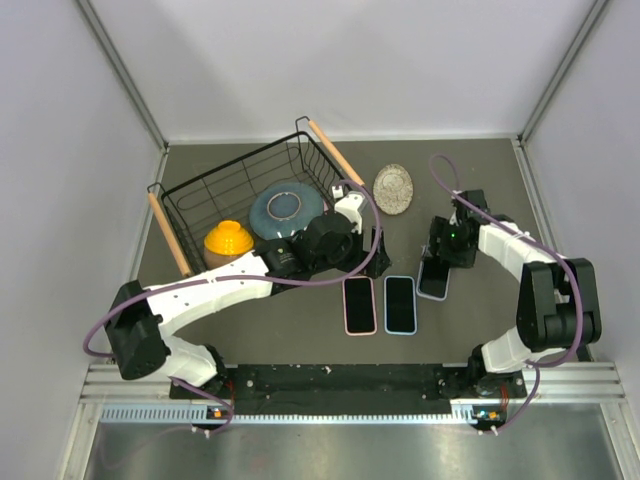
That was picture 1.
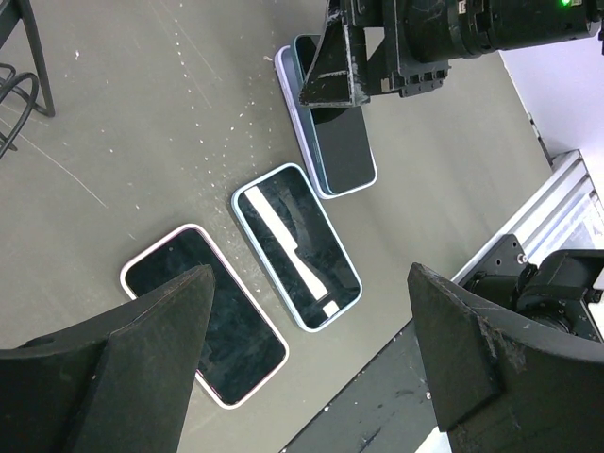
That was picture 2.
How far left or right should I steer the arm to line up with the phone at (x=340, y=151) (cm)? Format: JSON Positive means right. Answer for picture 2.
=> {"right_cm": 3.0}
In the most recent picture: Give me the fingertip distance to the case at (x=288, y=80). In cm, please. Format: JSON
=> {"result_cm": 25.6}
